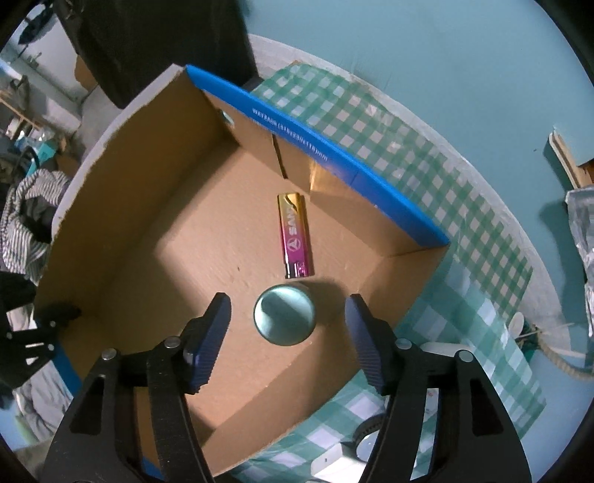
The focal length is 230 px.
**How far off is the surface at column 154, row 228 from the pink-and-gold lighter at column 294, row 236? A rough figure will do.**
approx. 16 centimetres

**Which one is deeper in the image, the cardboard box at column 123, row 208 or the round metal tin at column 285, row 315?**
the cardboard box

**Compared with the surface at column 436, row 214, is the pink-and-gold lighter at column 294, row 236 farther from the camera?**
no

